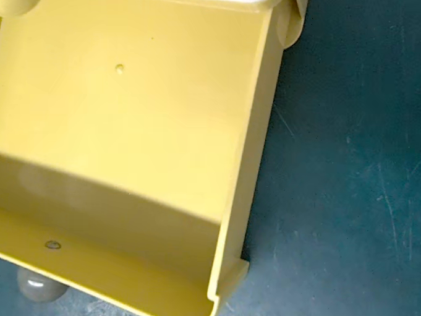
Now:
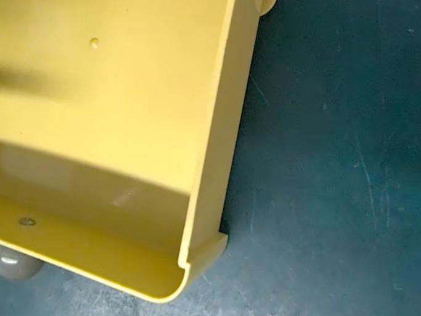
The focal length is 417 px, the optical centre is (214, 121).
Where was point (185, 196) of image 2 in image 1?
[215, 225]
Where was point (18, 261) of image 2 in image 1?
[44, 284]
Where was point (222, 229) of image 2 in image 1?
[244, 256]
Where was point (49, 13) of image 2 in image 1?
[77, 39]
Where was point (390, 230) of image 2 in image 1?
[412, 264]
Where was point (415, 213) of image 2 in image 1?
out of view
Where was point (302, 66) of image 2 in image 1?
[326, 99]
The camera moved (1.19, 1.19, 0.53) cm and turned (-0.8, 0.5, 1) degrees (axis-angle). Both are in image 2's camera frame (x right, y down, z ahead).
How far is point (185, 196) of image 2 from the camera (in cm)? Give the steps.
Same point in image 1: (215, 225)
Lens distortion: small, but non-square pixels can throw off triangulation
Estimated depth ≈ 22.8 cm
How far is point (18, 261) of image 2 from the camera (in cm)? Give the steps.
Same point in image 1: (44, 284)
Lens distortion: small, but non-square pixels can throw off triangulation
Estimated depth ≈ 22.9 cm
